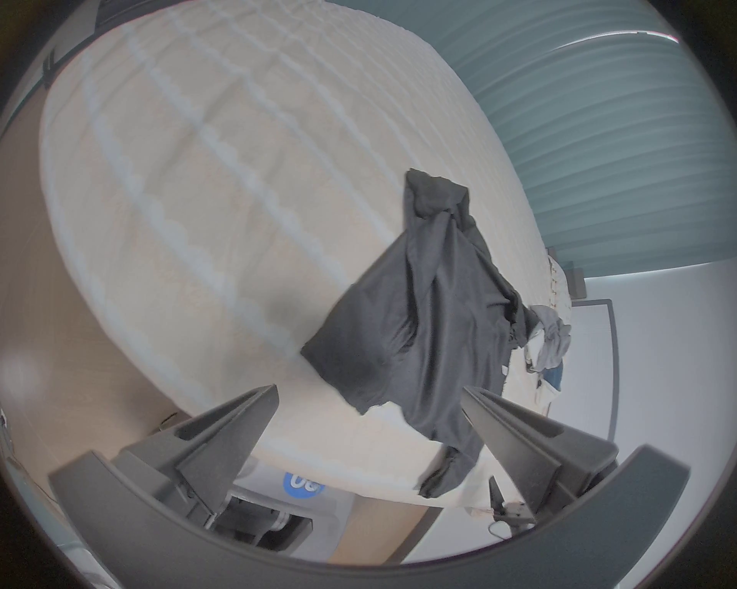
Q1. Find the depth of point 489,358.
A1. 33.3 cm

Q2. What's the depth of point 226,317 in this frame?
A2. 12.3 cm

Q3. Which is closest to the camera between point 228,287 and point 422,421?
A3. Point 228,287

